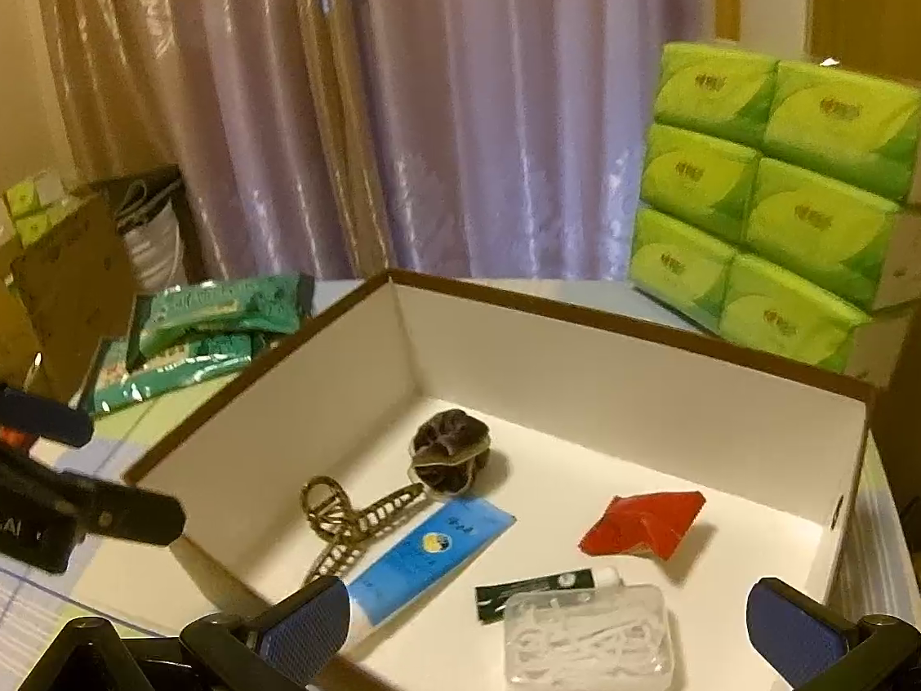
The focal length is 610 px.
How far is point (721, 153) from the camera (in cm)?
44.3
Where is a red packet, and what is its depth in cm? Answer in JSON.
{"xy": [647, 521], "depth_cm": 33.7}
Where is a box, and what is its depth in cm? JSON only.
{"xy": [887, 138], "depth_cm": 32.1}
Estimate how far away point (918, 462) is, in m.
0.720
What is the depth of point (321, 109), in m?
1.220
